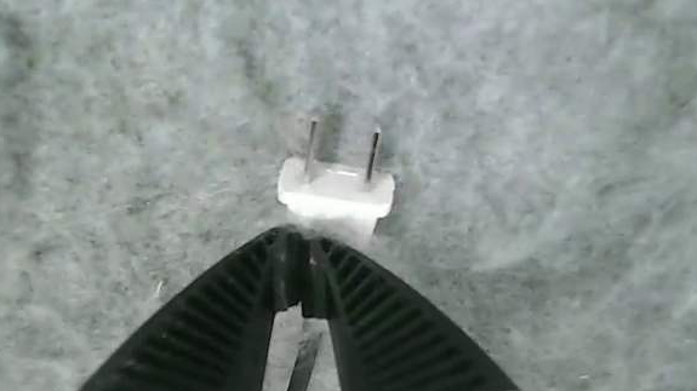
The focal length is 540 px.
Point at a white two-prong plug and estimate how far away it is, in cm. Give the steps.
Pixel: (332, 193)
Edge pixels: (289, 158), (394, 186)
Size in the image = √((394 − 289)² + (186 − 158)²) = 109 px
Actual size ≈ 2.5 cm
Depth = focal length × actual size ÷ size in the image = 540 × 2.5 ÷ 109 = 12.4 cm
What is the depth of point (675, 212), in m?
0.130
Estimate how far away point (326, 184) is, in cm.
12.3
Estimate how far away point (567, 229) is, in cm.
13.3
